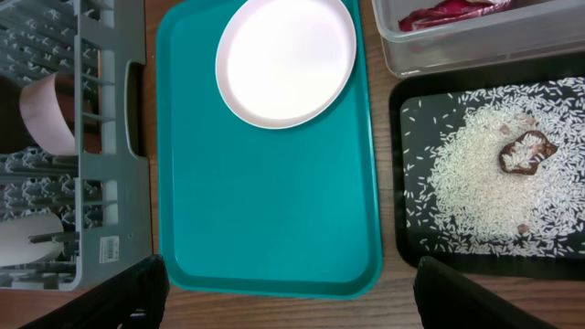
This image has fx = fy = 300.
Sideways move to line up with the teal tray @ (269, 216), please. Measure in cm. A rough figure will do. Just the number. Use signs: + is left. +3
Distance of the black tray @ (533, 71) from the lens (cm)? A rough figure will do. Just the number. 28
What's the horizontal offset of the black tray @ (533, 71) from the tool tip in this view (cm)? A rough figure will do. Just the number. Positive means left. -23
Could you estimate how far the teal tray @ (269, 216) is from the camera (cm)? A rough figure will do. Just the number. 38
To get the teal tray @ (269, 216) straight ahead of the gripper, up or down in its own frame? down
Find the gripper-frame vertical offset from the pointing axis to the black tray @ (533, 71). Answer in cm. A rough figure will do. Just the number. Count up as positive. +3
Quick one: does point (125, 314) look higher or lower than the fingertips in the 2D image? lower
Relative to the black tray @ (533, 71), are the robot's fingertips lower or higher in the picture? lower
